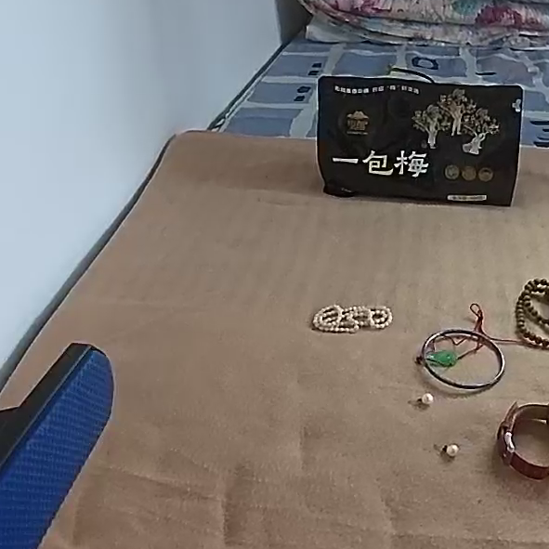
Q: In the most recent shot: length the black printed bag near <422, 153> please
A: 0.240 m.
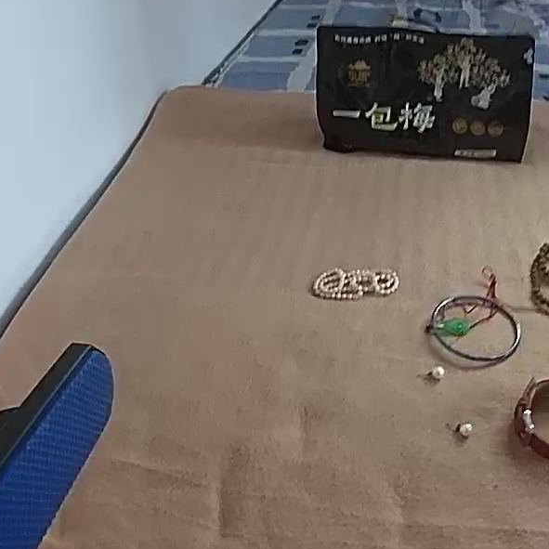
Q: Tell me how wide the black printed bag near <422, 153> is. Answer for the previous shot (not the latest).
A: 0.145 m.
